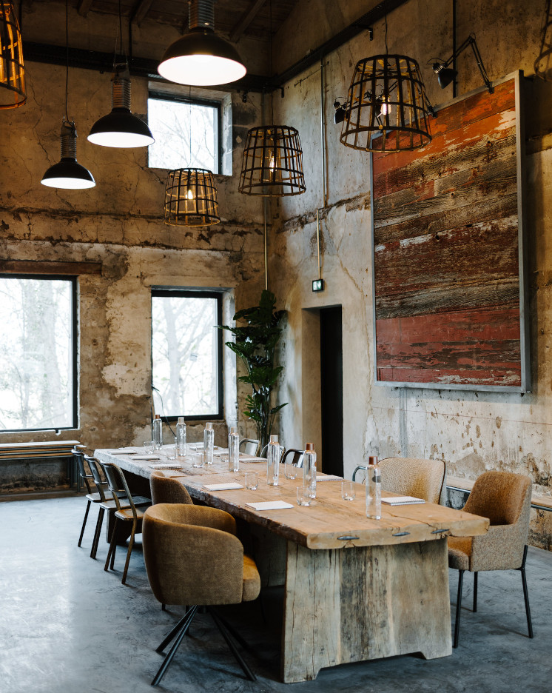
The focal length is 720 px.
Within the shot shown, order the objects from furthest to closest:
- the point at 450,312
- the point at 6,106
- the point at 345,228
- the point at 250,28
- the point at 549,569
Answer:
the point at 250,28 → the point at 345,228 → the point at 450,312 → the point at 549,569 → the point at 6,106

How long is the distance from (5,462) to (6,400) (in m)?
0.79

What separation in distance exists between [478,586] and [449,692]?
1724 mm

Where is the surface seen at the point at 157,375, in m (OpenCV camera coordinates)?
(-1.54, 0.37, 9.44)

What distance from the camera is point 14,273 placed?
28.0ft

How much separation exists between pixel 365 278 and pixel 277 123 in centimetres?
327

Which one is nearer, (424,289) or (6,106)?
(6,106)

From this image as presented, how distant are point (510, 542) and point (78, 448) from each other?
4.72 meters

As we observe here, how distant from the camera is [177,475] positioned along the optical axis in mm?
4934

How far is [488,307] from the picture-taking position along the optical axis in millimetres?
5883

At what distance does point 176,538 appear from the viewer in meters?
3.21

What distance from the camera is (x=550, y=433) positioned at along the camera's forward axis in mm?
5449

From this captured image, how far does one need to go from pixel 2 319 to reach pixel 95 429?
1.71 metres

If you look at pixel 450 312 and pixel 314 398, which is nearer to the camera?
pixel 450 312

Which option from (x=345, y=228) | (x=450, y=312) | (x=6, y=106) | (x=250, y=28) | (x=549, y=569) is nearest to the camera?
(x=6, y=106)

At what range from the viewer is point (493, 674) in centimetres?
332

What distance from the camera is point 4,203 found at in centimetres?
842

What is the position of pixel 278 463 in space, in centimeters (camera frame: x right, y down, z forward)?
(2, 76, 465)

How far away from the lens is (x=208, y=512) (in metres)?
3.75

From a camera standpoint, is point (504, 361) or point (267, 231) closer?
point (504, 361)

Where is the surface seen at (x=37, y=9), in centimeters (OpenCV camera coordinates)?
(-285, -402, 862)

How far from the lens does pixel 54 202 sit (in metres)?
8.65

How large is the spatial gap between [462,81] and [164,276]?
441 cm
